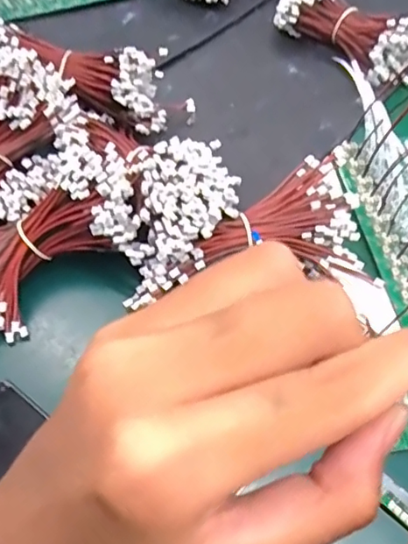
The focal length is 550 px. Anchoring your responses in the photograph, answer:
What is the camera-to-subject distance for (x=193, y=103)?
525mm

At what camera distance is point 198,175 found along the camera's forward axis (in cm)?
40.8

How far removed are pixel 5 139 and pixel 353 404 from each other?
0.399m

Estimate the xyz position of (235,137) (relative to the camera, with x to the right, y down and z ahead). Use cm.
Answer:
(3.1, -13.0, 53.4)

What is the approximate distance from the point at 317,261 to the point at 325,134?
0.160 metres

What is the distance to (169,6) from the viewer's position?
632 mm

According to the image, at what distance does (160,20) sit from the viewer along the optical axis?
61.8 centimetres

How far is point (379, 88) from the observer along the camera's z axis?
567mm

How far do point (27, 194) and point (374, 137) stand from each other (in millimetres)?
291

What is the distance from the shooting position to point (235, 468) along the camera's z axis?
0.323 feet

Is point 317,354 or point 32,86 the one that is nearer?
point 317,354

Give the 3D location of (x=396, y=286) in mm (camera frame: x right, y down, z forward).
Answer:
(151, 11, 430)

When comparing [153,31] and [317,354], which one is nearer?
[317,354]

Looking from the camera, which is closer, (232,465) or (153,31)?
(232,465)

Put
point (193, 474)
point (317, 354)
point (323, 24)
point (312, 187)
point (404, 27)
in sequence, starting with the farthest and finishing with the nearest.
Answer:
point (323, 24) → point (404, 27) → point (312, 187) → point (317, 354) → point (193, 474)

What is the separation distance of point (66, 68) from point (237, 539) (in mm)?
442

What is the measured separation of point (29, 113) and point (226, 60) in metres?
0.243

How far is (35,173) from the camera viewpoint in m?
0.445

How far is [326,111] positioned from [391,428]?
0.464 m

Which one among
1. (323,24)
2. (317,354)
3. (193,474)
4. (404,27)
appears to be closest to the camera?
(193,474)

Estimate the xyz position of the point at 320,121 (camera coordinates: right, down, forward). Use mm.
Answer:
(112, -146, 534)

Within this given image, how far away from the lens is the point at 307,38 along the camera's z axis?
60.2cm

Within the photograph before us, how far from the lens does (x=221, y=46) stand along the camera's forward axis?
0.603 m
